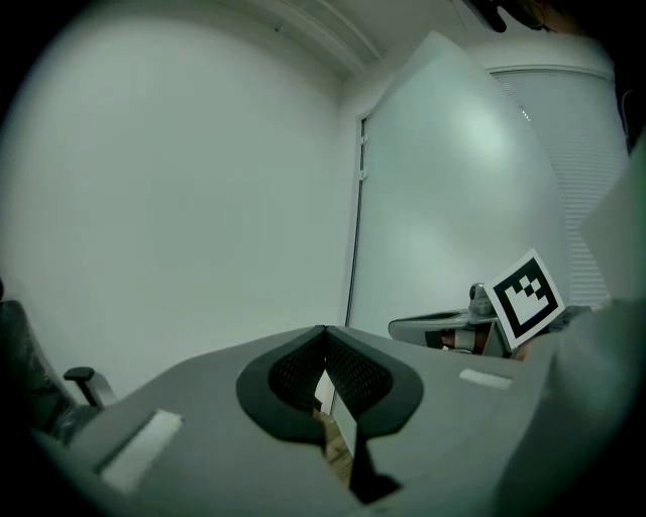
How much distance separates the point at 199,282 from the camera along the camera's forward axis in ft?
1.739

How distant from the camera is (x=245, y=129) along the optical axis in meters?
0.617

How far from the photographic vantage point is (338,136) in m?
1.050

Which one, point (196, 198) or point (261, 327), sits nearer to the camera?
point (196, 198)

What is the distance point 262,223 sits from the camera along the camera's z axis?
708 millimetres

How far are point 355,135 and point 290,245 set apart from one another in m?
0.973

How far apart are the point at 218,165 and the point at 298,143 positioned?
513 mm

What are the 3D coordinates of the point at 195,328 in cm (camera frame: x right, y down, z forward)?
(-55.5, 31.0, 50.5)

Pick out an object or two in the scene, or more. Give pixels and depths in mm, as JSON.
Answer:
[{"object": "door", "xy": [454, 223], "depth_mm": 543}]

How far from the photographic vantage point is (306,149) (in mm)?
863

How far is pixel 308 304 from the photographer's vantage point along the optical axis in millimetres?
838

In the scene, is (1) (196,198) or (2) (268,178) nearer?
(1) (196,198)

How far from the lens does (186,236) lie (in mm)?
493

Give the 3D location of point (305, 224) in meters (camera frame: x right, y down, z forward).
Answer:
(-0.106, -0.183, 0.845)

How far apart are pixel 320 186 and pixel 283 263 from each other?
0.538 meters

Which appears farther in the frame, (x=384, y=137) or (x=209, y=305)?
(x=384, y=137)

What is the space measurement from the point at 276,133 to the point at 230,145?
294 millimetres

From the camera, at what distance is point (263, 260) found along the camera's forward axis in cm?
71.1
